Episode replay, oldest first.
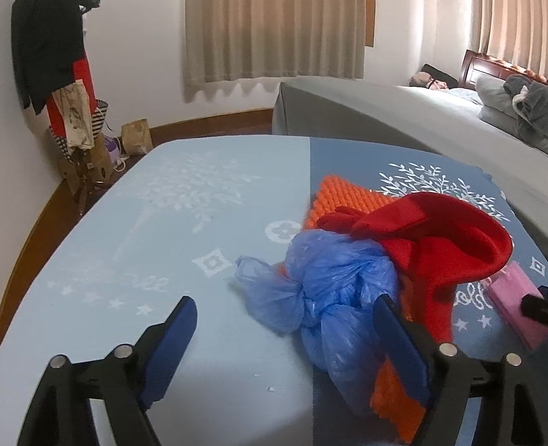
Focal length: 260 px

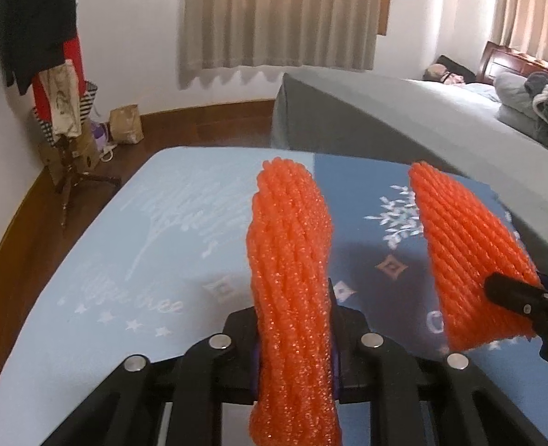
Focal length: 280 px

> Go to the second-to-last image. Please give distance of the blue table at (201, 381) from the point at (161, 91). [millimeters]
The blue table at (201, 381) and the point at (161, 91) are 2020 millimetres apart.
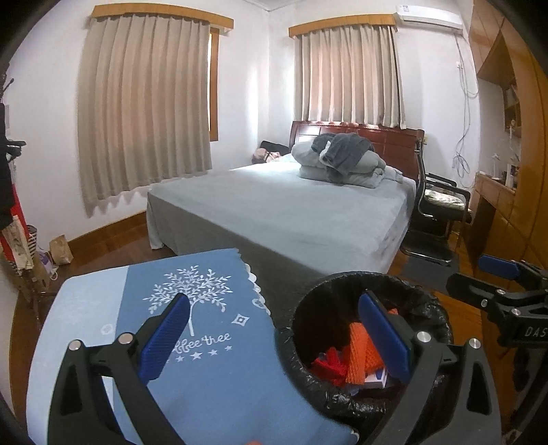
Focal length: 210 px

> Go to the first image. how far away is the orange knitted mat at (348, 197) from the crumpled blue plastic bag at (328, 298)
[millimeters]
The estimated distance from the orange knitted mat at (348, 197) to the crumpled blue plastic bag at (328, 298) is 128 millimetres.
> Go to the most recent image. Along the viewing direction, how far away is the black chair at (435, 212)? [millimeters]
The distance from the camera to the black chair at (435, 212) is 1222 millimetres.
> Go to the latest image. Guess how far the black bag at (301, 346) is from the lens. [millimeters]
Relative to the camera, the black bag at (301, 346) sits at a depth of 355 millimetres.
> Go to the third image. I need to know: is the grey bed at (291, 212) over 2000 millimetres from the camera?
no
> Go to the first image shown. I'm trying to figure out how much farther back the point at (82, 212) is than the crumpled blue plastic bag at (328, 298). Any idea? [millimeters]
The depth gap between the crumpled blue plastic bag at (328, 298) and the farther point at (82, 212) is 928 millimetres.
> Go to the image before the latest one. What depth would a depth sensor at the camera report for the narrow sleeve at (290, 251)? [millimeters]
The narrow sleeve at (290, 251) has a depth from the camera of 96 millimetres.
